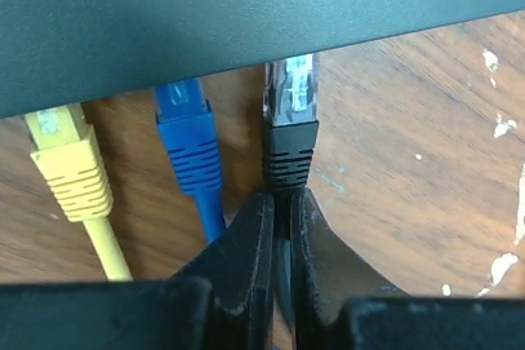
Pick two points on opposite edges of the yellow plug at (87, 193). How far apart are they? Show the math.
True size ≈ 1.2 cm
Edge pixels: (58, 202), (109, 188)
Apparent size = √((109 − 58)² + (202 − 188)²) = 53 px
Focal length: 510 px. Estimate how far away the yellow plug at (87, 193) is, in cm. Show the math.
Depth = focal length × true size ÷ apparent size = 510 × 1.2 ÷ 53 = 11.5 cm
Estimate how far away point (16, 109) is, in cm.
9.3
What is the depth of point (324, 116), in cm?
14.6
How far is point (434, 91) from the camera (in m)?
0.151
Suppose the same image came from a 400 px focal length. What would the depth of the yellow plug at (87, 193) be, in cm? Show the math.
Depth = focal length × true size ÷ apparent size = 400 × 1.2 ÷ 53 = 9.1 cm
